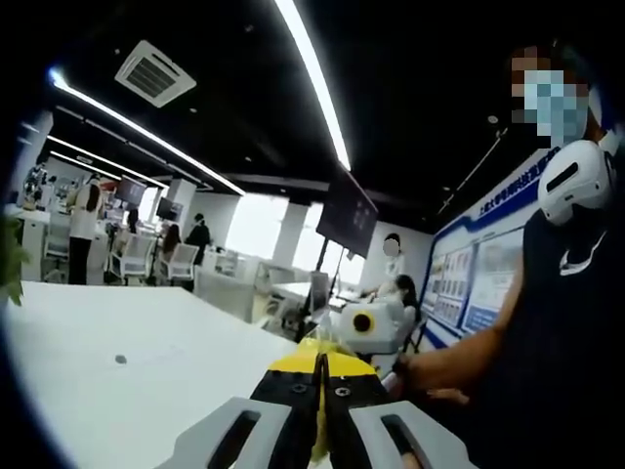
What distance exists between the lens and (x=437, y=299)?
2993 mm

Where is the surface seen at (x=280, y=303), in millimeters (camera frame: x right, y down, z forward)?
(-492, 561, 2324)

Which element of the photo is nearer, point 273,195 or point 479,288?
point 479,288

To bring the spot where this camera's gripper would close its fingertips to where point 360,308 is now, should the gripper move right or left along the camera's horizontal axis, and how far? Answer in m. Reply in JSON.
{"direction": "right", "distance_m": 0.046}

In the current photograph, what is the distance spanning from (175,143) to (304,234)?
3845 mm

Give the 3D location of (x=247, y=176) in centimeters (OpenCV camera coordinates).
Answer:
(-182.5, -189.6, 450.0)

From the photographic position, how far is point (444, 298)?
106.19 inches

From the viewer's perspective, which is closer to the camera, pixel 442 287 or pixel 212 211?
pixel 442 287

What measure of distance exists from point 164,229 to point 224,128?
1981 mm

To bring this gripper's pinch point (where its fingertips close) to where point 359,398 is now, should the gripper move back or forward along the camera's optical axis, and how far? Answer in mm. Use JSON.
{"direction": "back", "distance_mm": 66}

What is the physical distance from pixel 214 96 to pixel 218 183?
378.8cm

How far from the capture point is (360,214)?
115.7 cm

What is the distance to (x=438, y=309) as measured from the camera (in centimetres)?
279.4

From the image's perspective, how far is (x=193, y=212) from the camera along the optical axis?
5.818 metres

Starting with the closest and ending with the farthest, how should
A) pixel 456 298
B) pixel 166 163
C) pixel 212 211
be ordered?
1. pixel 456 298
2. pixel 166 163
3. pixel 212 211

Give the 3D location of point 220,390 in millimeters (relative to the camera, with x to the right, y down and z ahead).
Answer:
(-267, 350, 402)

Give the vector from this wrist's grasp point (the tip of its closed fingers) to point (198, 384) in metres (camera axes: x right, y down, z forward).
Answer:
(-0.319, 0.284, 0.260)

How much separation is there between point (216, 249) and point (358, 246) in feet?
13.435

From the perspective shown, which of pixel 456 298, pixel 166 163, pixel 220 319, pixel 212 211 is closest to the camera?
pixel 220 319

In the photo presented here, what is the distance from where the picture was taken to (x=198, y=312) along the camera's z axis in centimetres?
85.7

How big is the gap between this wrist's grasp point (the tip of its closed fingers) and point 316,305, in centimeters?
95.7

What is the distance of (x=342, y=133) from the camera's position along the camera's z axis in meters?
1.991

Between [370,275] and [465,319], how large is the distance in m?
2.816

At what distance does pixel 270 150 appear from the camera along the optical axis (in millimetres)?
3341

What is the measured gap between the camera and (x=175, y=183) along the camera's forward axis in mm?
4942

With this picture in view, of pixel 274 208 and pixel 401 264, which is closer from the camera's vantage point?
pixel 401 264

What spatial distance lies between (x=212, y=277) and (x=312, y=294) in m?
0.647
